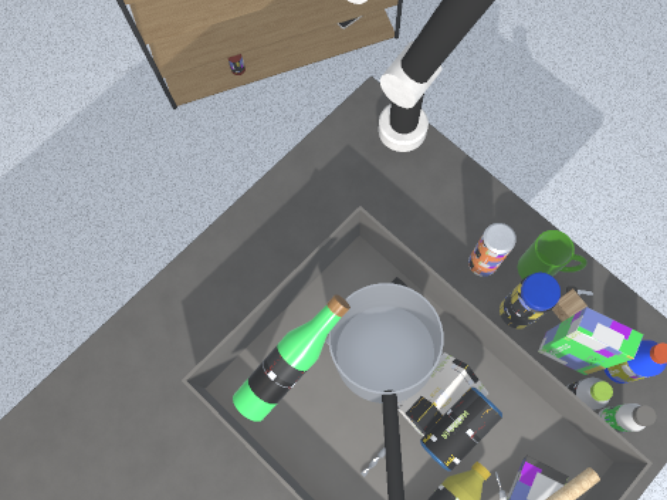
The segment joining the can at x=460, y=429 and the point at x=74, y=64 has a length of 211.3cm.
Out of the point at x=524, y=209 and the can at x=460, y=429, the one further from the camera is the point at x=524, y=209.
From where the picture was taken, the box at x=591, y=343 is about 84.2cm away.
From the point at x=524, y=209 to the box at x=591, y=343 it is 33.1cm.
In the depth comparison of the point at x=58, y=297 and the point at x=395, y=105, the closer one is the point at x=395, y=105.
The depth at the point at x=356, y=254 is 107.1cm.
The point at x=447, y=483 sits 88.4cm from the camera.
Between the point at x=74, y=64 and the point at x=379, y=487, the one more in the foreground is the point at x=379, y=487.
